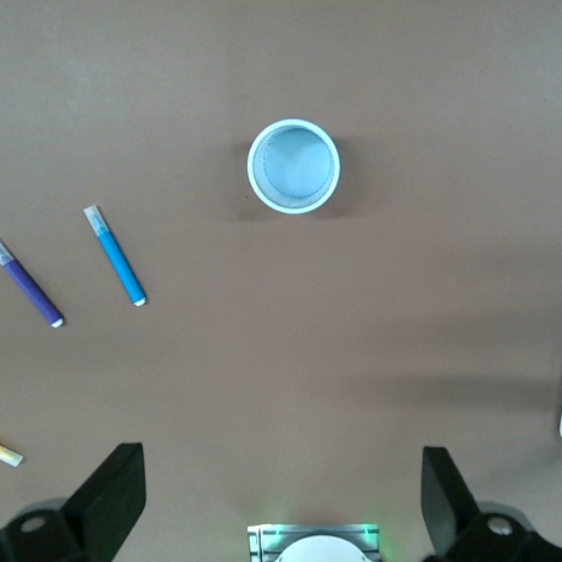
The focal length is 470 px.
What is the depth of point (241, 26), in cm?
51.1
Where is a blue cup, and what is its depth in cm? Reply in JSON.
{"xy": [254, 166], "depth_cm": 47.1}
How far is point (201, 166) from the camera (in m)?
0.554
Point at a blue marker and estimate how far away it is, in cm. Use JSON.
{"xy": [116, 255], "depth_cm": 57.8}
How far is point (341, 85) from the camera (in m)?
0.528
